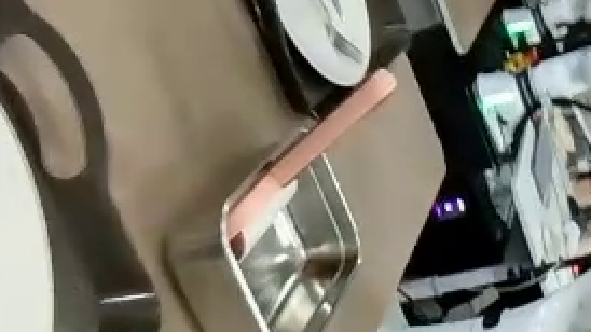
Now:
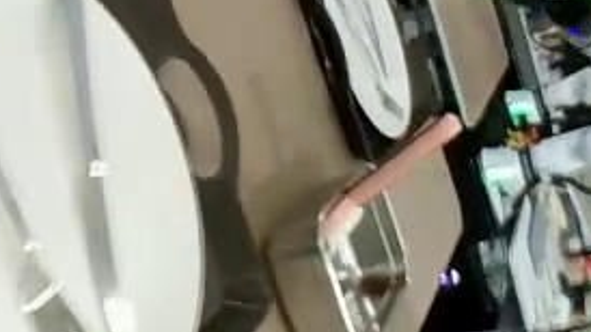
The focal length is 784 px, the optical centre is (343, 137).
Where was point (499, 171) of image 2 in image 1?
[497, 97]
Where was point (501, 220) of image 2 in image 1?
[502, 149]
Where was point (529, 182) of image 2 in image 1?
[529, 107]
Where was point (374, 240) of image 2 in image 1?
[317, 214]
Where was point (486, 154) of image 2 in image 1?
[482, 80]
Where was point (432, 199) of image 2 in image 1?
[404, 147]
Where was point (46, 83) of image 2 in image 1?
out of view
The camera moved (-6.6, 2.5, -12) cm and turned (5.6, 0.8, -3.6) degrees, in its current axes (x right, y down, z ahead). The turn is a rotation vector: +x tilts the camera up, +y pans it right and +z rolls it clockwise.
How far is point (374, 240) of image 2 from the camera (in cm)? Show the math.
Same point in image 1: (317, 214)
Lens distortion: small
With the camera's turn undone = (317, 214) rotated by (-5.6, -0.8, 3.6) degrees = (298, 290)
Shift in x = 298 - 374 = -76 px
Pixels from centre = 298 - 343 = -45 px
Depth = (focal length * move right - pixels from centre * move ahead) / shift = (784 * (-6.6) - (-45) * (-12)) / (-76) = (-5174.4 - 540) / (-76) = -5714.4 / (-76) = 75.2 cm
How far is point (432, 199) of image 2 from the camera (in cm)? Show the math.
Same point in image 1: (404, 147)
Lens distortion: small
With the camera's turn undone = (404, 147) rotated by (-5.6, -0.8, 3.6) degrees = (390, 227)
Shift in x = 390 - 432 = -42 px
Pixels from centre = 390 - 343 = 47 px
Depth = (focal length * move right - pixels from centre * move ahead) / shift = (784 * (-6.6) - 47 * (-12)) / (-42) = (-5174.4 - (-564)) / (-42) = -4610.4 / (-42) = 109.8 cm
